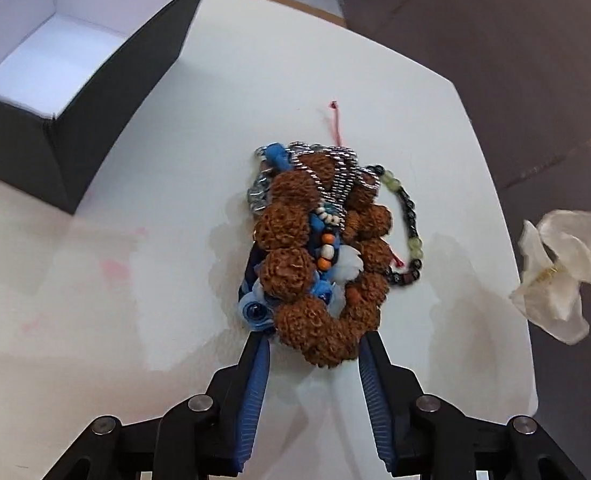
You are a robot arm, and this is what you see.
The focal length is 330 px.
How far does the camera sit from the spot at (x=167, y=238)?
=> 130 millimeters.
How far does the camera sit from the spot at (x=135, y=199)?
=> 129 millimeters.
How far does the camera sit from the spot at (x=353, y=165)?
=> 145 millimeters.
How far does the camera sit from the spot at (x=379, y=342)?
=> 110 millimeters.
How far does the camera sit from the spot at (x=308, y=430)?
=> 127 millimeters.
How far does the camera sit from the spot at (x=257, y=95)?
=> 181 millimeters.
